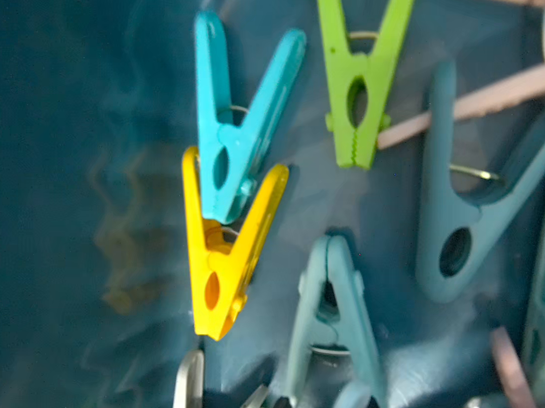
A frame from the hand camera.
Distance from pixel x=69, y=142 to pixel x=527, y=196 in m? Roughly 0.109 m in a straight line.
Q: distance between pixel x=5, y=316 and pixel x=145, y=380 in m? I get 0.049 m.
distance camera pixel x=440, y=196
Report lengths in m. Somewhere near 0.079 m.
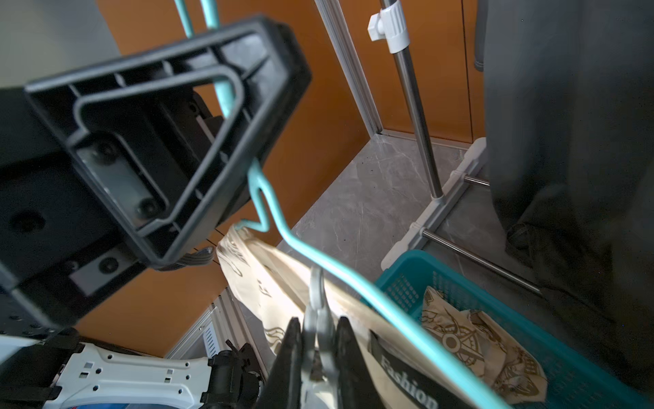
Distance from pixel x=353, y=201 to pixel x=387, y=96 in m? Roughly 0.343 m in a straight line.
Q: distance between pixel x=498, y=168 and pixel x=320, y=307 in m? I get 0.438 m.
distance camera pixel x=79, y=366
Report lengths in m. Somewhere near 0.313 m.
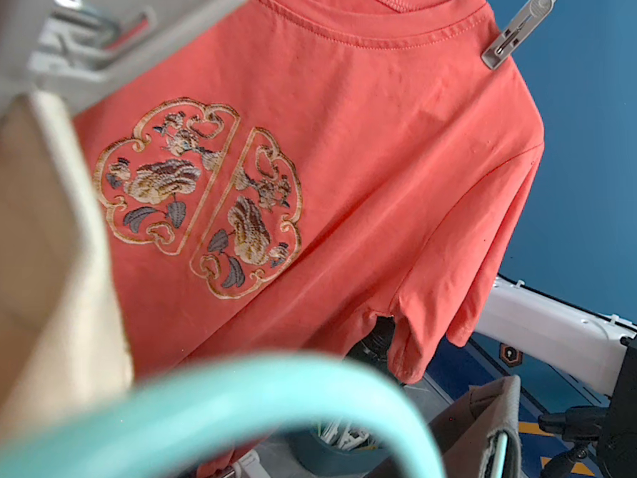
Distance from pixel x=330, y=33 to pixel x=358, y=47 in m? Roughly 0.019 m in a straight line.
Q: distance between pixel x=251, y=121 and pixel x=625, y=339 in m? I get 0.361 m.
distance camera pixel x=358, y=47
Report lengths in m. Somewhere near 0.317 m.
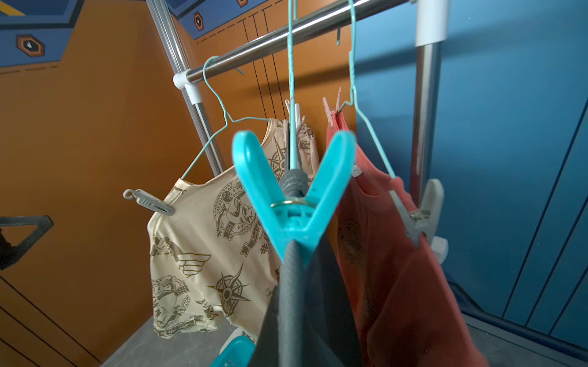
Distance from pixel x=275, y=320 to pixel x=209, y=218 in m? Roughly 0.309 m in a straight line.
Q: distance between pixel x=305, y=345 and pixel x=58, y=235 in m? I get 0.804 m.
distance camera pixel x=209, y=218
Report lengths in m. Somewhere near 0.351 m.
